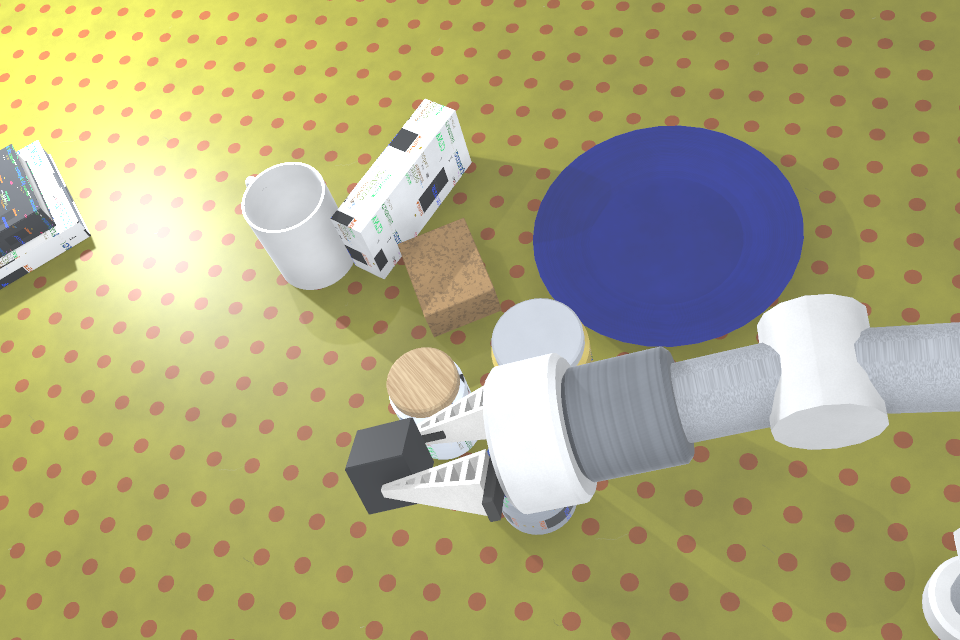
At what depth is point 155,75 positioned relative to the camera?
130.6 centimetres

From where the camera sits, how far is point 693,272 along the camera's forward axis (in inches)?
39.71

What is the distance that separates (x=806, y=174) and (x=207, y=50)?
2.496 feet

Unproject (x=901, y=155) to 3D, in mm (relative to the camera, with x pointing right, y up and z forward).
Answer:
(428, 167, 1035)

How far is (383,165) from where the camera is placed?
40.98 inches

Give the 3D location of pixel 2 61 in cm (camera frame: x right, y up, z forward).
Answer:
(-64.5, 34.9, 137.8)

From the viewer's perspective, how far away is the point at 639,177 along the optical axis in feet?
3.530

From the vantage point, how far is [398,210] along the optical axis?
104.7 cm

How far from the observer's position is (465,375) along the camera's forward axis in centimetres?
100.4

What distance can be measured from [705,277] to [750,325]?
0.067m

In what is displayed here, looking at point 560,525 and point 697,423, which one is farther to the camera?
point 560,525

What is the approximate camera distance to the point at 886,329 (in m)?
0.487

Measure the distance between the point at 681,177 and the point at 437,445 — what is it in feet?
1.275

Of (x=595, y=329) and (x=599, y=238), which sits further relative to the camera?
(x=599, y=238)

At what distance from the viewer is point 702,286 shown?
99.9cm

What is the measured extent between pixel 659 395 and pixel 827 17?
2.645 ft

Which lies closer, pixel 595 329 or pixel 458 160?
pixel 595 329
